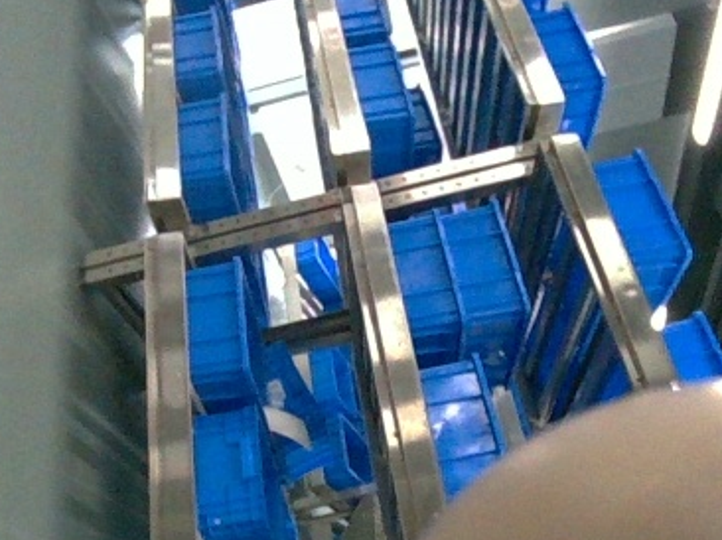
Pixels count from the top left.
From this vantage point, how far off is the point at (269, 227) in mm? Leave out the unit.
2329
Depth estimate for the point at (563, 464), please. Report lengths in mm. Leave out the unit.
73
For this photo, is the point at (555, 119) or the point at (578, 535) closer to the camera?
point at (578, 535)
